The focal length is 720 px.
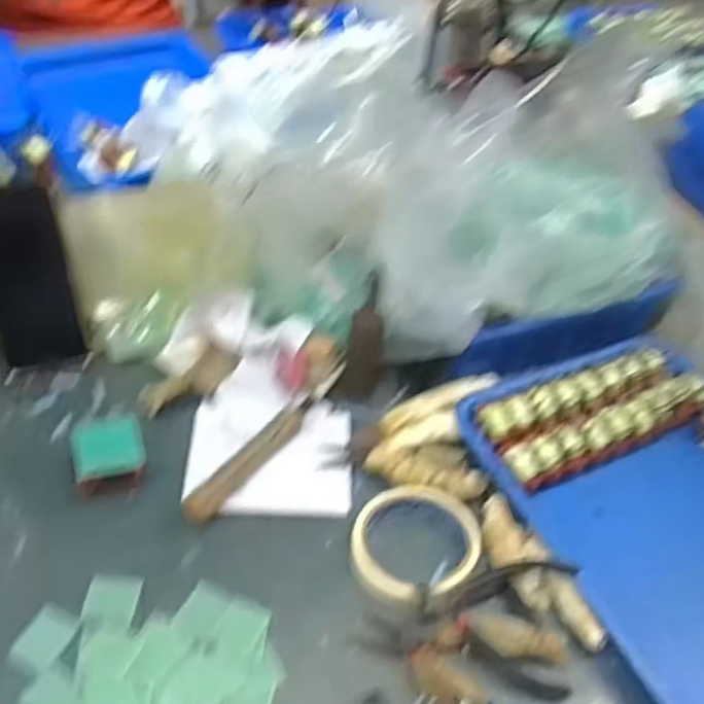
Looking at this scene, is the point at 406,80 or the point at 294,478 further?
the point at 406,80

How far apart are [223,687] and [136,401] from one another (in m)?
0.249

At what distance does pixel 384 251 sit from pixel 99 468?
0.881 feet

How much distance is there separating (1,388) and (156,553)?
0.709 feet

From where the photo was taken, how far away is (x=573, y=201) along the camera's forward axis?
64.3 centimetres

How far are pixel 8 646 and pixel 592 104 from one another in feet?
2.602

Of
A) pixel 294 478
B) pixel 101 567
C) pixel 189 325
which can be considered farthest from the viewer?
pixel 189 325

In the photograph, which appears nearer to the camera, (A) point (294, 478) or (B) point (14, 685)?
(B) point (14, 685)

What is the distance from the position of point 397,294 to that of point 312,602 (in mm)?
240

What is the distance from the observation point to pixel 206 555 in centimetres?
54.0

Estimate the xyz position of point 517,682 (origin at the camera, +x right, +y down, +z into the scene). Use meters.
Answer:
(0.111, 0.223, 0.488)

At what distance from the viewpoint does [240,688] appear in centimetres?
46.9

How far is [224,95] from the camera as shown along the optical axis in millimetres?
726

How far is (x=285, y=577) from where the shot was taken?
53.4 centimetres

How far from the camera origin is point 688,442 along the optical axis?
2.137 feet

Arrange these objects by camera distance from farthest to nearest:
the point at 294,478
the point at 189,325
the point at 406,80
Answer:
the point at 406,80, the point at 189,325, the point at 294,478

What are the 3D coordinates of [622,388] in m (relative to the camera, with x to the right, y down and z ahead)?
(0.244, 0.033, 0.653)

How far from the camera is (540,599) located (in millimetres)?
538

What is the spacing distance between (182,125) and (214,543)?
1.406 feet

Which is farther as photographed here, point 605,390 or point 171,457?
point 605,390

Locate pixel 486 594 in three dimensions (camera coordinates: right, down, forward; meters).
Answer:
(0.100, 0.181, 0.539)

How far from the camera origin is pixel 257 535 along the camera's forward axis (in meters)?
0.554

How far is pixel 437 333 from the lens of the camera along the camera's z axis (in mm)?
587
